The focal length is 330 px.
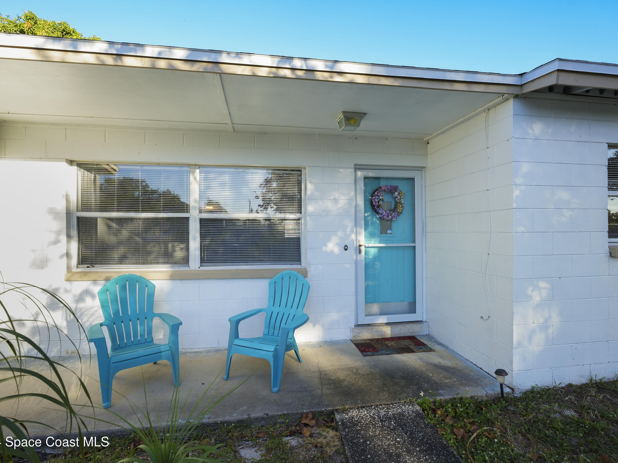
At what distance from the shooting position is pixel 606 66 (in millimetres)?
2519

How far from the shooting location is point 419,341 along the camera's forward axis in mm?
3734

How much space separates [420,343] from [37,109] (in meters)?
4.44

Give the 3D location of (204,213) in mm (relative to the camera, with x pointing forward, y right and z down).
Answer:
(3659, -1162, -199)

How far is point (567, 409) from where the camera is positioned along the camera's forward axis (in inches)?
97.8

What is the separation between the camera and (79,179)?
3.52 metres

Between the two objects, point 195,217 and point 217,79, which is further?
point 195,217

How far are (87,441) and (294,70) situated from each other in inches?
112

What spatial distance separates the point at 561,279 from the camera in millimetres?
2794

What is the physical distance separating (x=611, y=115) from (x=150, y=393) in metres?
4.62

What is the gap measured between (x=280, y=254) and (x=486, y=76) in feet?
8.49

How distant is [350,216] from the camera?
383 centimetres

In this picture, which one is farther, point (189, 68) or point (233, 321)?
point (233, 321)

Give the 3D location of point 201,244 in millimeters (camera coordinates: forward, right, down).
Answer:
(3670, -1194, 149)

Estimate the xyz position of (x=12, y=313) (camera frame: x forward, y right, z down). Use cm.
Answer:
(333, -299, 83)

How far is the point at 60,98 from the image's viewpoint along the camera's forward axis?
276cm

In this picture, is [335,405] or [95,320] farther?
[95,320]

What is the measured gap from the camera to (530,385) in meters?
2.72

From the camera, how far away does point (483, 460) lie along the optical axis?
2027 millimetres

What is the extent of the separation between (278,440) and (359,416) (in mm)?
597

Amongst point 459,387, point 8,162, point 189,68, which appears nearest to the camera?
point 189,68

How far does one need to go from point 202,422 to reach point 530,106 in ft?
11.6

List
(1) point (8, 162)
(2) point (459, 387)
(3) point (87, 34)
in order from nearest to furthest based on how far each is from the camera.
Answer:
(2) point (459, 387) < (1) point (8, 162) < (3) point (87, 34)
